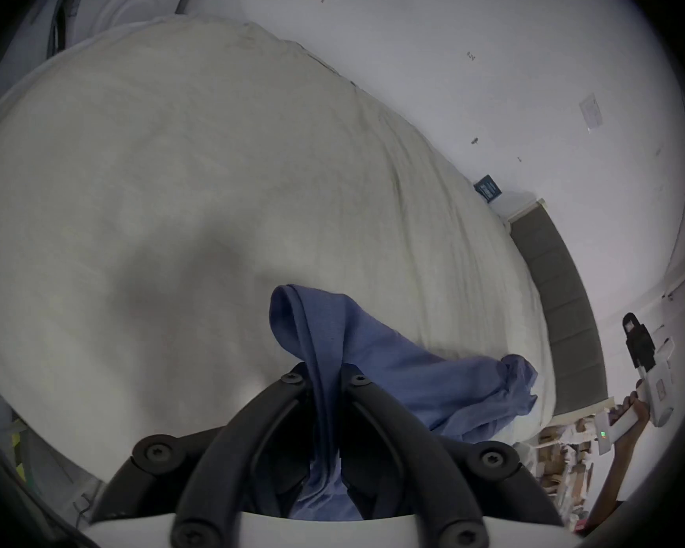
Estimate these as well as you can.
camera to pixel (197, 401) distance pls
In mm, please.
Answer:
Roughly 119 millimetres
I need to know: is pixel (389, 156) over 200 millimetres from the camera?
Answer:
Yep
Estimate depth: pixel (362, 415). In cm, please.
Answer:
Roughly 6.9 centimetres
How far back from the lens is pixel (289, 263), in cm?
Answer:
Roughly 20.6 centimetres
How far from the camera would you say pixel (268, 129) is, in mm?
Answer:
Roughly 259 millimetres
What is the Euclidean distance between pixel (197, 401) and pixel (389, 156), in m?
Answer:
Roughly 0.526 metres
